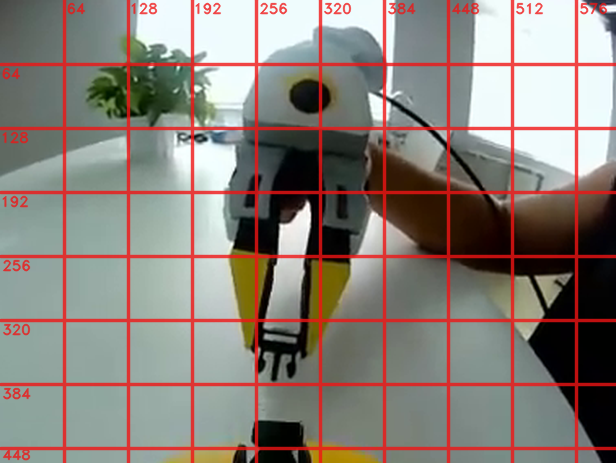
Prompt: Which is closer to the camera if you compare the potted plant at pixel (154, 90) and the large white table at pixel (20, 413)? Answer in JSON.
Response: {"result": "large white table"}

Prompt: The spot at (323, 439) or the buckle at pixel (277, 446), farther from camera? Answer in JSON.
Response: {"result": "spot at (323, 439)"}

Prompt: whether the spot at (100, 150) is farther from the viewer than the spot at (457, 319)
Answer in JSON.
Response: {"result": true}

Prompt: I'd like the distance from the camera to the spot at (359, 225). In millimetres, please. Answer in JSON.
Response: {"result_mm": 193}

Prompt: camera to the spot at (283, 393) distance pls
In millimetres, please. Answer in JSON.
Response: {"result_mm": 180}

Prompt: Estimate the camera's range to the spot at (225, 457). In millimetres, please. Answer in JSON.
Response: {"result_mm": 87}

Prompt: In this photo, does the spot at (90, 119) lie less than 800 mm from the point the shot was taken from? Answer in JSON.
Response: {"result": false}

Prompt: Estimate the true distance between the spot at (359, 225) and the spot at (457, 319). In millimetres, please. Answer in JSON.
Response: {"result_mm": 146}

